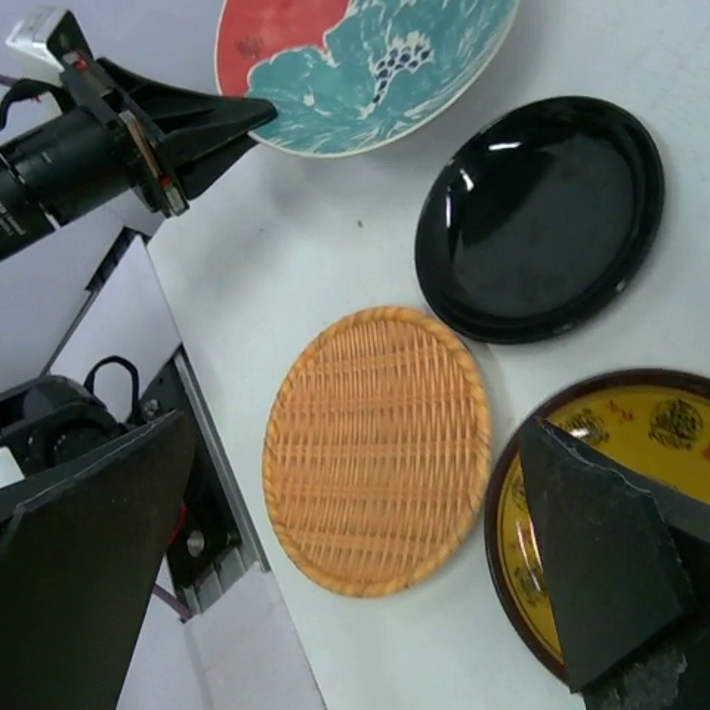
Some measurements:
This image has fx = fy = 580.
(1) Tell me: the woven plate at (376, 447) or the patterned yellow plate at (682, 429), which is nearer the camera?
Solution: The nearer to the camera, of the woven plate at (376, 447) and the patterned yellow plate at (682, 429), is the patterned yellow plate.
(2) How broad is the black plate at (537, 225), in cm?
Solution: For the black plate at (537, 225), the width is 14.8 centimeters.
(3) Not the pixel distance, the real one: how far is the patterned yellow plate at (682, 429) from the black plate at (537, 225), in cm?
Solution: As the crow flies, the patterned yellow plate at (682, 429) to the black plate at (537, 225) is 14.0 centimeters.
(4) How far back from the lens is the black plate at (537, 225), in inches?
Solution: In camera coordinates, the black plate at (537, 225) has a depth of 13.2 inches.
